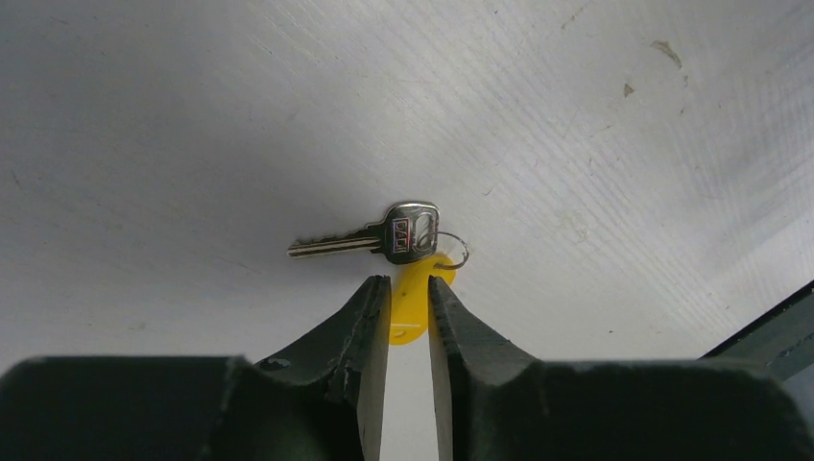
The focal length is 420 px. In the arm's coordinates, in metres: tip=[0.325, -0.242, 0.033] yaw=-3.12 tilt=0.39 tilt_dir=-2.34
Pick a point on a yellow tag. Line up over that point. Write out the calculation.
Yellow tag: pixel (408, 309)
Where the gripper would land: (402, 270)
Offset right in the picture: about 0.002 m
Offset up in the picture: about -0.020 m
Picture right, in the arm's axes = (cos(yaw), sin(yaw)) = (cos(-3.12), sin(-3.12)) = (-1.000, -0.022)
Picture up, in the arm's axes = (-sin(yaw), cos(yaw)) = (0.022, -1.000)
Move = offset right * picture right + offset up * picture up = 0.002 * (-1.000, -0.022) + (-0.020) * (0.022, -1.000) = (-0.002, 0.020) m
Target = tip + move = (0.325, -0.242) + (-0.002, 0.020) = (0.323, -0.222) m
Distance to move = sqrt((-0.002)^2 + 0.020^2) = 0.02010 m
Lined up to begin with (within 0.02 m)? 0.02010 >= 0.02, so no
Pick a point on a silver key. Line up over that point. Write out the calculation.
Silver key: pixel (394, 237)
Where the gripper would land: (402, 270)
Offset right in the picture: about -0.003 m
Offset up in the picture: about 0.015 m
Picture right, in the arm's axes = (cos(yaw), sin(yaw)) = (cos(-3.12), sin(-3.12)) = (-1.000, -0.022)
Picture up, in the arm's axes = (-sin(yaw), cos(yaw)) = (0.022, -1.000)
Move = offset right * picture right + offset up * picture up = -0.003 * (-1.000, -0.022) + 0.015 * (0.022, -1.000) = (0.003, -0.015) m
Target = tip + move = (0.325, -0.242) + (0.003, -0.015) = (0.328, -0.257) m
Distance to move = sqrt(0.003^2 + (-0.015)^2) = 0.015 m
Lined up to begin with (within 0.02 m)? 0.015 < 0.02, so yes
